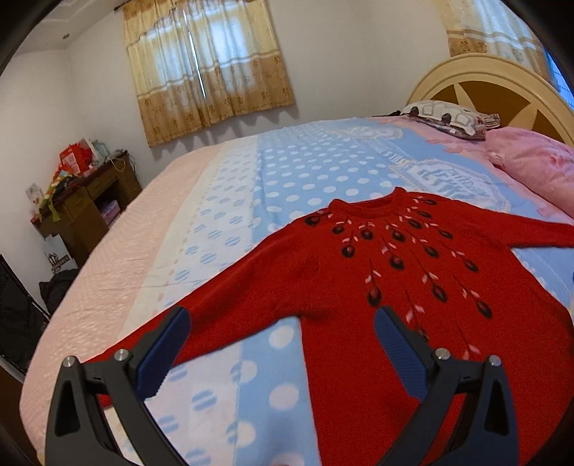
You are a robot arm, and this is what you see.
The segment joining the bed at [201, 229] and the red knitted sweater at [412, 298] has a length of 423 mm.
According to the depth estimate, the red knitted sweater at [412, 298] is 223 mm from the camera.
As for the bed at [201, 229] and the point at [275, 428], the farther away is the bed at [201, 229].
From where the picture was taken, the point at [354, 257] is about 306 mm away.
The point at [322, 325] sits 230 mm from the camera.
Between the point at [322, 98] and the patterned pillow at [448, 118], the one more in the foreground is the patterned pillow at [448, 118].
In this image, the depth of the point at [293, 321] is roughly 249 mm.
